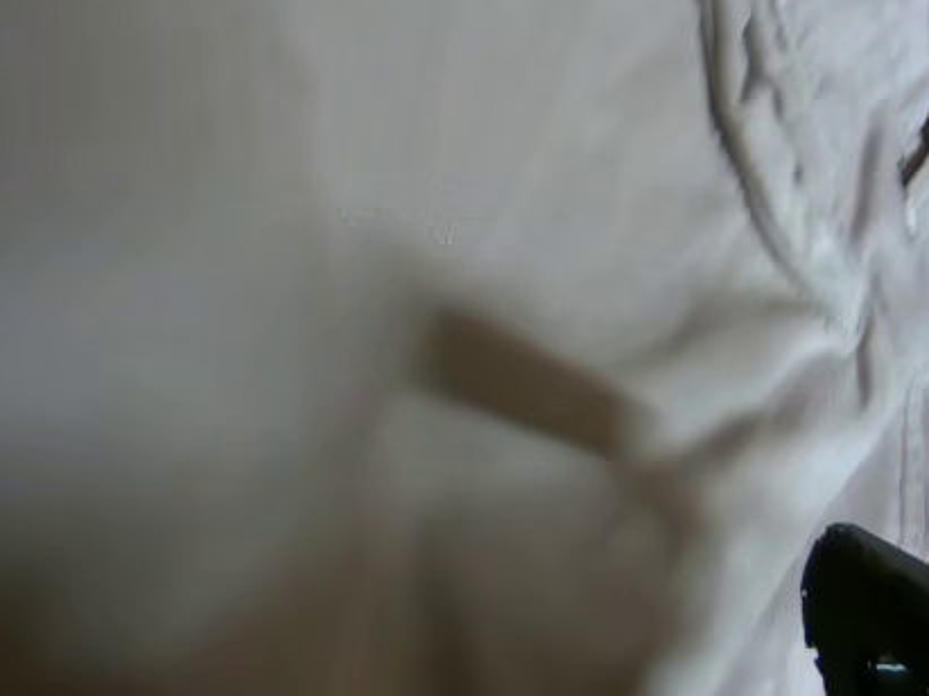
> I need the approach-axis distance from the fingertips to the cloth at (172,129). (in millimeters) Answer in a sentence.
Ignoring sideways offset, the cloth at (172,129) is ahead of the fingertips along the gripper's pointing direction by 33 mm.
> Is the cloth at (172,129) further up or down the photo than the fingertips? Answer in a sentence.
The cloth at (172,129) is further up in the photo.
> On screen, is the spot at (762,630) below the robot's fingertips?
Yes.
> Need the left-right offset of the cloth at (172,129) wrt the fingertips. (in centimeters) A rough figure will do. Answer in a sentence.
To be in line with the cloth at (172,129), the fingertips should slide 4 cm to the left.
